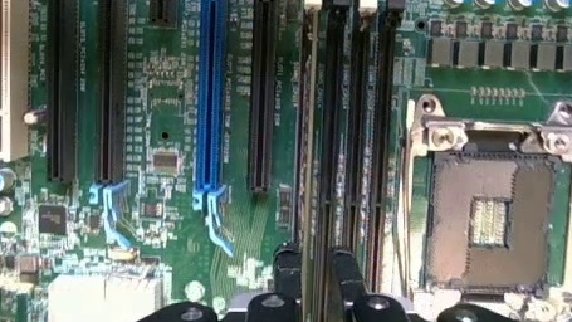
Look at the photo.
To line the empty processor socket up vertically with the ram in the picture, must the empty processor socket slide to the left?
Yes
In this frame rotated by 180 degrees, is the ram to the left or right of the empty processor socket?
Right
